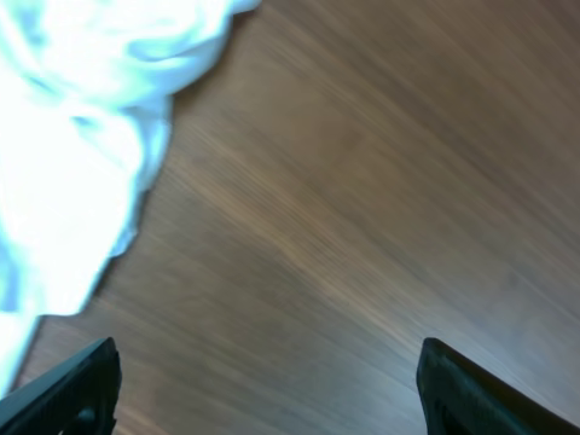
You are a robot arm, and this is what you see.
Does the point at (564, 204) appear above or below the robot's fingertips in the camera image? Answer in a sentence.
The point at (564, 204) appears above the robot's fingertips in the camera image.
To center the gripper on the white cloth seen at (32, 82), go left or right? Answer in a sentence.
Measured against the claw, the white cloth seen at (32, 82) lies left.
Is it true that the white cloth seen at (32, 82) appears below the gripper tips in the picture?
No.
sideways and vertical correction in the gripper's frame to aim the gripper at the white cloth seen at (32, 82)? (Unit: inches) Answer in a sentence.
The alignment correction needed for the white cloth seen at (32, 82) in the gripper's own frame is 4.1 inches to the left and 2.0 inches up.
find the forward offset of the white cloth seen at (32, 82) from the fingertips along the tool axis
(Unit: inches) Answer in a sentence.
For the fingertips to be even with the white cloth seen at (32, 82), the arm must advance 4.3 inches.
